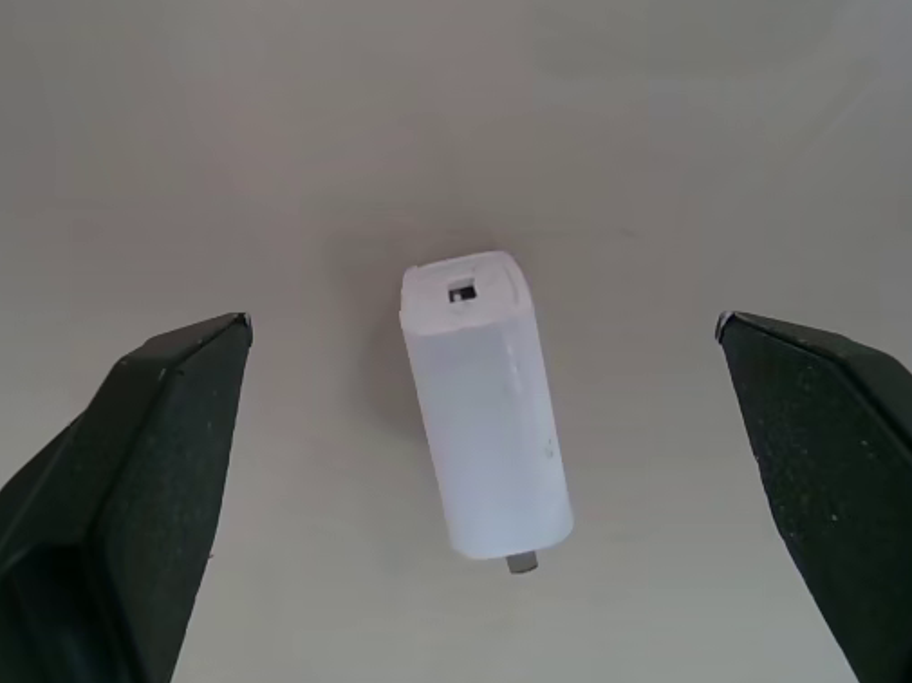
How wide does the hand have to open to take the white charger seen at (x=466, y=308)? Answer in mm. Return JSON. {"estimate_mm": 23}
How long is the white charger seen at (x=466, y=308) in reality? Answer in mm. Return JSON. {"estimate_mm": 66}
